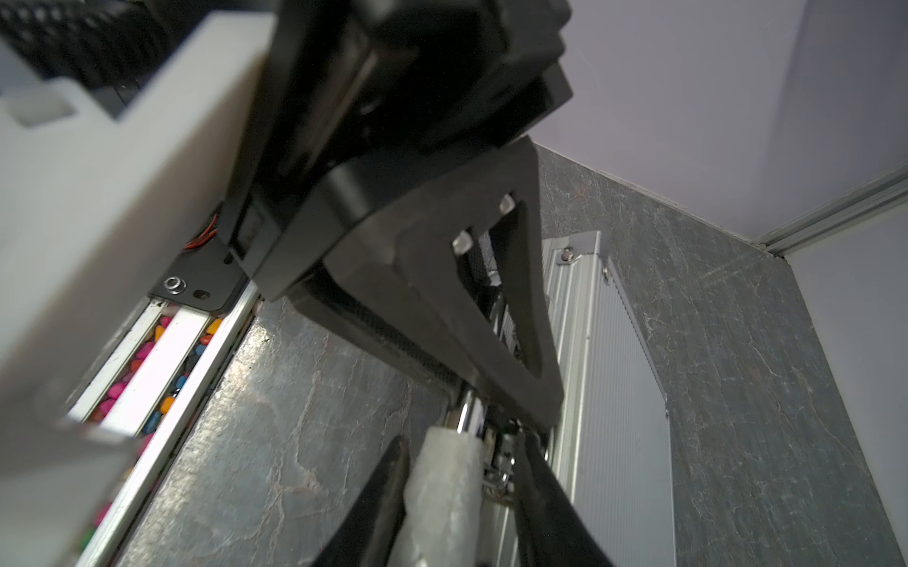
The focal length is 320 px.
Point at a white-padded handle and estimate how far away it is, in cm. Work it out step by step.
Location: (441, 490)
Edges: (403, 495), (482, 504)
Span in pixels = √((482 − 403)² + (504 − 495)²) = 80 px
Real span ≈ 1.9 cm
Distance from the camera = focal length × real span ÷ span in pixels = 320 × 1.9 ÷ 80 = 7.6 cm
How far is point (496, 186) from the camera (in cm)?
8.1
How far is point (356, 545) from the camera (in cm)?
6.0
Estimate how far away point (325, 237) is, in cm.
5.9
